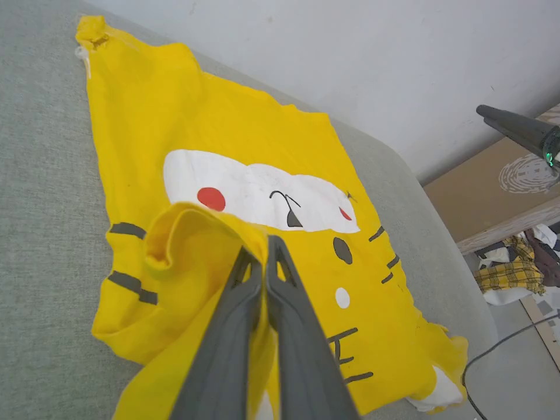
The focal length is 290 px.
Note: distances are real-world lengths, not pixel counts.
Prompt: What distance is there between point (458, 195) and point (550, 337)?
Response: ~1.062 metres

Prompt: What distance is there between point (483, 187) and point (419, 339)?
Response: ~0.847 metres

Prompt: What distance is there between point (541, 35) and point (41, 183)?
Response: ~1.032 metres

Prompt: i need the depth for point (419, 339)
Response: ~0.313 metres

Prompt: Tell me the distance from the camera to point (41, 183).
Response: ~0.163 metres

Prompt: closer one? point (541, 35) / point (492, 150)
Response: point (541, 35)

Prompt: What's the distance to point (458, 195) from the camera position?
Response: ~1.010 metres

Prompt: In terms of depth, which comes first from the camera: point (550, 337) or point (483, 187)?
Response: point (483, 187)

